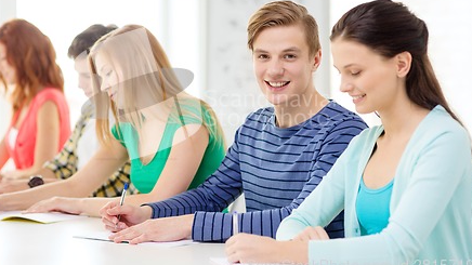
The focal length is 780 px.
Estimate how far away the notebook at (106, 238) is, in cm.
211.9
